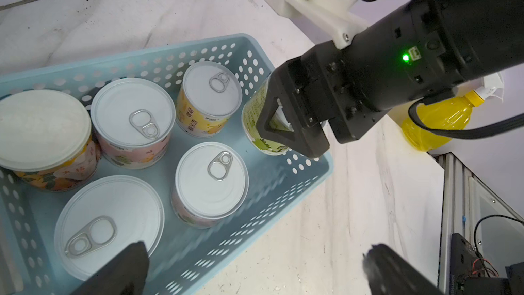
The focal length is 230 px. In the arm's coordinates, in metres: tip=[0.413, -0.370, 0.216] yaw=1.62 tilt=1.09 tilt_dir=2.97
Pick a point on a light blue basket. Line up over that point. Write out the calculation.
Light blue basket: at (5, 215)
Spot straight below the gripper: (206, 270)
Error right in the image ≈ -0.147 m
Error up in the image ≈ 0.030 m
Image right, in the arm's axes = (cos(yaw), sin(yaw)) = (cos(1.62), sin(1.62)) = (-0.049, 0.999)
Image up, in the arm's axes = (-sin(yaw), cos(yaw)) = (-0.999, -0.049)
Move = error right × image right + error up × image up = -0.147 × (-0.049, 0.999) + 0.030 × (-0.999, -0.049) = (-0.023, -0.148) m
Target = tip + move = (0.413, -0.370) + (-0.023, -0.148) = (0.390, -0.518) m
Distance to move = √((-0.023)² + (-0.148)²) = 0.150 m
Already lined up (within 0.02 m)? 0.150 ≥ 0.02, so no
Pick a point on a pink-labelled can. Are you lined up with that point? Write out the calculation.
Pink-labelled can: at (133, 107)
Spot straight below the gripper: (206, 270)
Error right in the image ≈ -0.089 m
Error up in the image ≈ 0.133 m
Image right, in the arm's axes = (cos(yaw), sin(yaw)) = (cos(1.62), sin(1.62)) = (-0.049, 0.999)
Image up, in the arm's axes = (-sin(yaw), cos(yaw)) = (-0.999, -0.049)
Move = error right × image right + error up × image up = -0.089 × (-0.049, 0.999) + 0.133 × (-0.999, -0.049) = (-0.129, -0.095) m
Target = tip + move = (0.413, -0.370) + (-0.129, -0.095) = (0.284, -0.465) m
Distance to move = √((-0.129)² + (-0.095)²) = 0.160 m
Lined up (within 0.02 m)? 0.160 ≥ 0.02, so no
